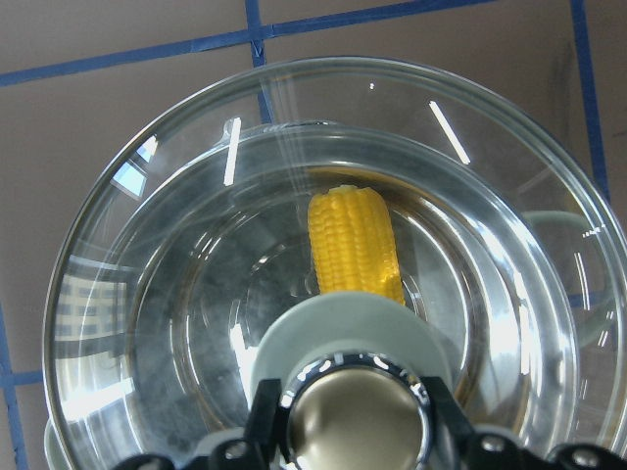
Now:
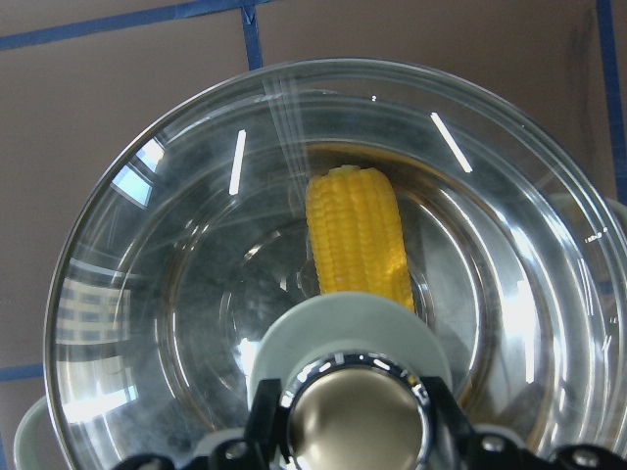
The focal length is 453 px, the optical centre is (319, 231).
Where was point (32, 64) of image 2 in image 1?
[61, 92]
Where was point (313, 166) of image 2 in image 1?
[314, 187]
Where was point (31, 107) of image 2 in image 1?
[60, 131]
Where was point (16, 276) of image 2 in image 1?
[41, 286]
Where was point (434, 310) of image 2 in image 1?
[426, 317]
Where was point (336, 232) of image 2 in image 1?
[335, 245]
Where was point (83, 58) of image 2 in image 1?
[108, 87]
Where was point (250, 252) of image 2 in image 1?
[257, 263]
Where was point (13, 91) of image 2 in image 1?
[43, 117]
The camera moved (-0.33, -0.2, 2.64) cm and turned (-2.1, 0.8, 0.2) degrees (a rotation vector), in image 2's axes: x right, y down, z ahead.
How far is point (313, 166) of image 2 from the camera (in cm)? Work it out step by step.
In image 1: (314, 187)
Lens distortion: small
With the camera's turn undone = (314, 187) rotated by (2.1, -0.8, -0.2) degrees = (307, 170)
Shift in x = 307 − 313 = -6 px, too small to triangulate
Depth by eye ≈ 24.4 cm
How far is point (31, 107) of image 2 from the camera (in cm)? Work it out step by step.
In image 1: (60, 131)
Lens distortion: small
With the camera's turn undone = (60, 131) rotated by (2.1, -0.8, -0.2) degrees = (49, 113)
Shift in x = 49 − 31 = 18 px
Pixels from centre = 49 − 319 = -270 px
Depth = (focal length × move right − pixels from centre × move ahead) / shift = (453 × (-0.33) − (-270) × 2.64) / 18 = (-149.49 − (-712.8)) / 18 = 563.31 / 18 = 31.3 cm
